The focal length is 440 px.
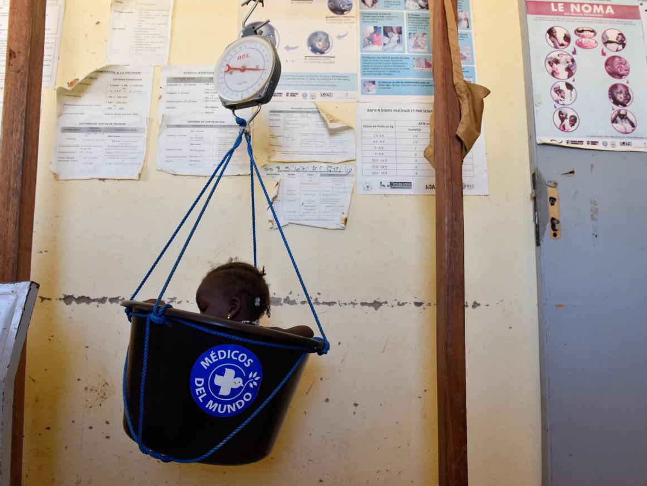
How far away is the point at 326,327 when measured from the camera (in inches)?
51.6

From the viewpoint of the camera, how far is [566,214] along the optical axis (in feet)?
4.36

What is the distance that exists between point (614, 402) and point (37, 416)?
1.68 metres

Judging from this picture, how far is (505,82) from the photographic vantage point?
1.41 meters

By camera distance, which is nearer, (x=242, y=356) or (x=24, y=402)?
(x=242, y=356)

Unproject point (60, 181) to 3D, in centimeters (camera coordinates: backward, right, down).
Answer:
(-138, -82, -19)

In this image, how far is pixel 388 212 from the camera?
1.36m

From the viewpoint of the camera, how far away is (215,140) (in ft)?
4.55

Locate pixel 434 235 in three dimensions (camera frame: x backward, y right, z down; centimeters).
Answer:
(-135, 35, -2)

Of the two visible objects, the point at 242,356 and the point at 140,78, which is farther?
the point at 140,78

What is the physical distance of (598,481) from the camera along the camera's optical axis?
4.01 ft

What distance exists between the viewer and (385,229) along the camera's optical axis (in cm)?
135

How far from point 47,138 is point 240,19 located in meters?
0.72

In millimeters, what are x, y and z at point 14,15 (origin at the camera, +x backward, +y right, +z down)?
(-1205, -836, -614)

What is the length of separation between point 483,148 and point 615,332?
26.8 inches

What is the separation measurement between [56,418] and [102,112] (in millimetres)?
932

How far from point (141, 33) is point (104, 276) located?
0.79 m

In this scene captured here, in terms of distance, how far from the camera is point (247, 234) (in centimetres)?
134

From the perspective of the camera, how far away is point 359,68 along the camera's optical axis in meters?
1.41

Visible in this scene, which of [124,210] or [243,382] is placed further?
[124,210]

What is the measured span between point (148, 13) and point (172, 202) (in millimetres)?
636
